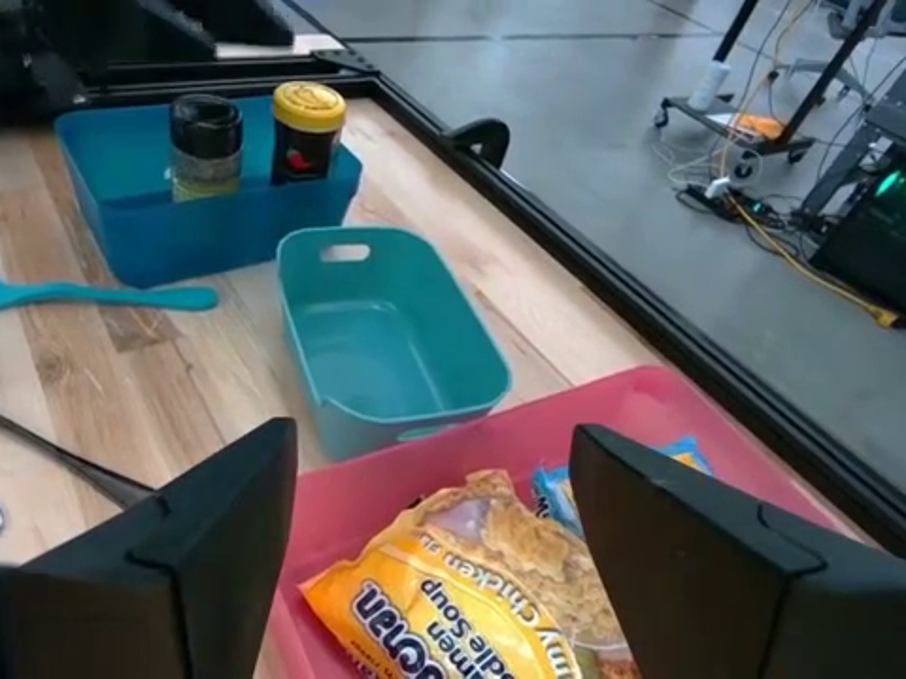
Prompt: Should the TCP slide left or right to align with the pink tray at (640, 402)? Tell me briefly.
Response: Right!

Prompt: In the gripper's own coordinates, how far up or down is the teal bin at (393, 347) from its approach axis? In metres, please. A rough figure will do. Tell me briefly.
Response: Move 0.09 m down.

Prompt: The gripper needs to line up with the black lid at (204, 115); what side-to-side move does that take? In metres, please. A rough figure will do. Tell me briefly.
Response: Probably 0.12 m left.

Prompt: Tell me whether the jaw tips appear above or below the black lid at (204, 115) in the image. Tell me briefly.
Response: The jaw tips appear below the black lid at (204, 115) in the image.

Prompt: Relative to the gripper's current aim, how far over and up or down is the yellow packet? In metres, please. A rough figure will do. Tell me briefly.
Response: Translate 0.03 m right and 0.13 m down.

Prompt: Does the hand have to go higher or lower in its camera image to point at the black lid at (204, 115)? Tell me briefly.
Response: Direction: up.

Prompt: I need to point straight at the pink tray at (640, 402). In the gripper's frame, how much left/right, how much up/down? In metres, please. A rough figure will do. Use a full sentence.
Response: It's 0.14 m right and 0.10 m down in the gripper's frame.

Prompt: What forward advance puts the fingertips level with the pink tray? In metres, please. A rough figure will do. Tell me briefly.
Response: About 0.22 m, forward only.

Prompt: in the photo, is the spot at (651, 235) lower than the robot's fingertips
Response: No.

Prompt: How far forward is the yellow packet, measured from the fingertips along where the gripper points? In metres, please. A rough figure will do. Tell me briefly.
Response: Still 0.10 m.

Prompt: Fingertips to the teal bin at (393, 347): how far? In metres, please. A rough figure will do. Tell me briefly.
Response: Distance is 0.30 m.

